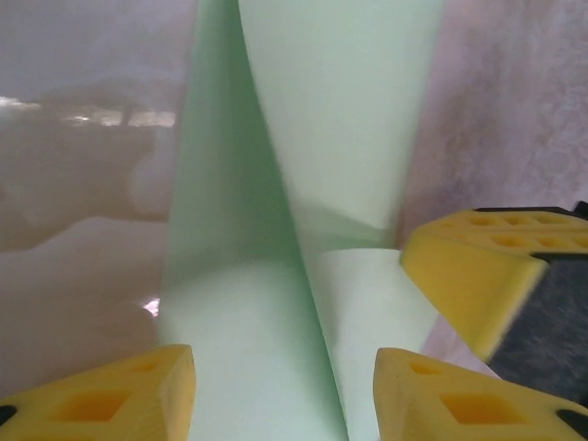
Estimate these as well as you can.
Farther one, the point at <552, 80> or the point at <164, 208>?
The point at <552, 80> is further away.
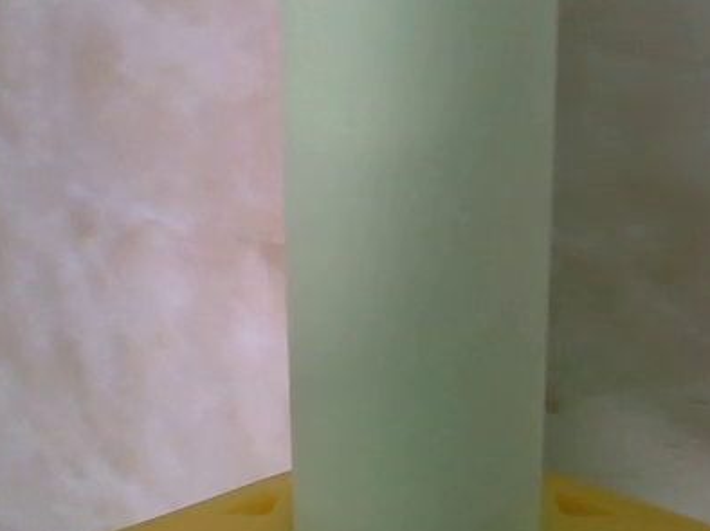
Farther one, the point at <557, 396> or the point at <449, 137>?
The point at <557, 396> is further away.
